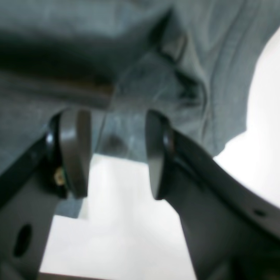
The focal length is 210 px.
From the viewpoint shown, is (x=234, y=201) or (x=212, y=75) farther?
(x=212, y=75)

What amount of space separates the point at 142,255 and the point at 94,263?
0.044 metres

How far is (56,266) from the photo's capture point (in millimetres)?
178

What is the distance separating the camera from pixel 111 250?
185 mm

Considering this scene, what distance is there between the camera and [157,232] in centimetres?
18.9

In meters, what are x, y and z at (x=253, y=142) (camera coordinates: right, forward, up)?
(0.089, 0.179, -0.002)

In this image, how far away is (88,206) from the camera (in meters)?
0.165

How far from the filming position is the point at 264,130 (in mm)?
177

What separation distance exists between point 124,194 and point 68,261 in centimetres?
8.2

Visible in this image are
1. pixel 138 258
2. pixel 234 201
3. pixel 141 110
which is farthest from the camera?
pixel 138 258

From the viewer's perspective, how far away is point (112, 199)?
0.547 feet

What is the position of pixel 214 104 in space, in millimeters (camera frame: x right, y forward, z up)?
(50, 150, 24)

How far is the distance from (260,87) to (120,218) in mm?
144

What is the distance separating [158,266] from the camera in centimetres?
20.4

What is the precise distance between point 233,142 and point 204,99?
0.157 ft

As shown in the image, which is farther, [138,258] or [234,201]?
[138,258]

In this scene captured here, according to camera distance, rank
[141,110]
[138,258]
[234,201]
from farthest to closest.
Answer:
1. [138,258]
2. [141,110]
3. [234,201]

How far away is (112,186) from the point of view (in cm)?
16.2

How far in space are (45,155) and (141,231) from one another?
0.442ft

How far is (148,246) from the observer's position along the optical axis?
0.633ft

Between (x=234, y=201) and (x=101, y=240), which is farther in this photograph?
(x=101, y=240)

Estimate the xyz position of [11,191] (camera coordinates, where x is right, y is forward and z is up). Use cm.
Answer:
(-3.9, 6.0, -1.6)

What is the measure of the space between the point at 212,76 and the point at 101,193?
11.4 cm
